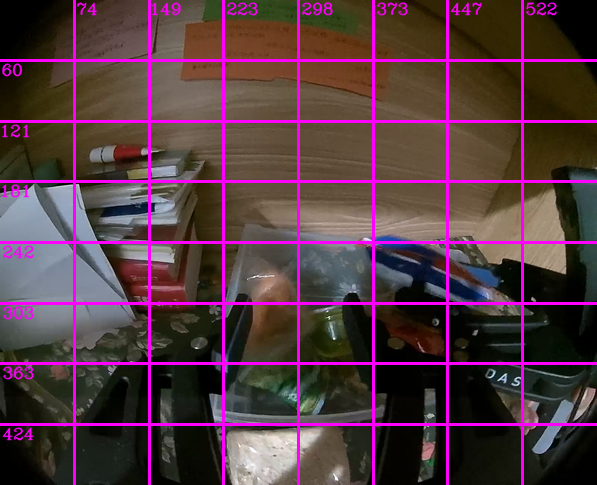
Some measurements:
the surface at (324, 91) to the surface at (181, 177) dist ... 15.5 cm
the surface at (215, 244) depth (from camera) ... 28.5 cm
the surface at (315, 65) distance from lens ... 17.0 cm
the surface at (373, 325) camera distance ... 8.9 cm
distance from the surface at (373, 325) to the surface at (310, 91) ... 20.6 cm
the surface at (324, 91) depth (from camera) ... 19.0 cm
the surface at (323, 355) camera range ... 16.6 cm
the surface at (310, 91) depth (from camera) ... 18.8 cm
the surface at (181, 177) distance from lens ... 16.6 cm
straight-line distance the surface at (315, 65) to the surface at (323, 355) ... 25.7 cm
